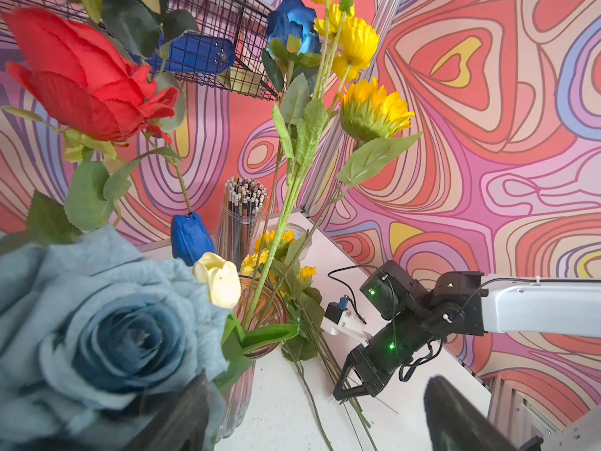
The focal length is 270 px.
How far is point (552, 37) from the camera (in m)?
0.511
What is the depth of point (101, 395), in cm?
8.0
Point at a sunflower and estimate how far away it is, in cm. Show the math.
Position in the image: (373, 110)
Opposite edges: (342, 126), (399, 95)
Size in the image = √((399 − 342)² + (126 − 95)²) = 65 px
Physical size ≈ 6.3 cm
Distance from the camera = focal length × physical size ÷ size in the image = 270 × 6.3 ÷ 65 = 26.2 cm
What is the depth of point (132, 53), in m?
0.192
